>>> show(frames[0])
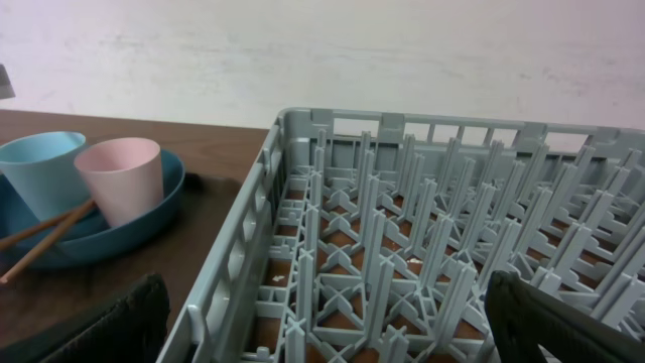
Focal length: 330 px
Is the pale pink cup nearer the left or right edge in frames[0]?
Left.
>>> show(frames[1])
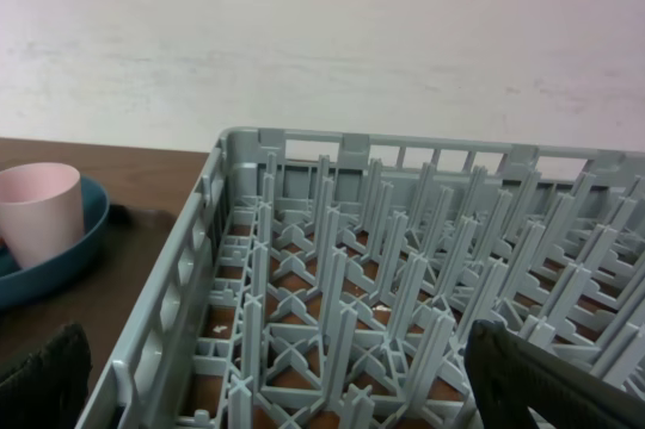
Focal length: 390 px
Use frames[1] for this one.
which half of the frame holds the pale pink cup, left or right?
Left.
